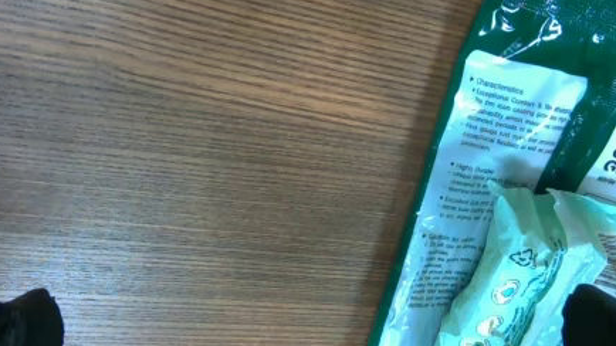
Between pixel x=57, y=289 and pixel x=73, y=241, how far is it? Give it in cm. Reply in plain English. It's about 2.4 centimeters.
depth from camera for pixel x=491, y=73
Give it in cm. Reply in plain English. It's about 17.6 centimeters away.
Estimate the camera's range to pixel x=483, y=134. Give it in cm. Reply in plain English. Somewhere near 18.3 centimeters.
From this vantage point, how far off is pixel x=57, y=289? Give it in cm. Reply in plain English. Somewhere near 19.9 centimeters.
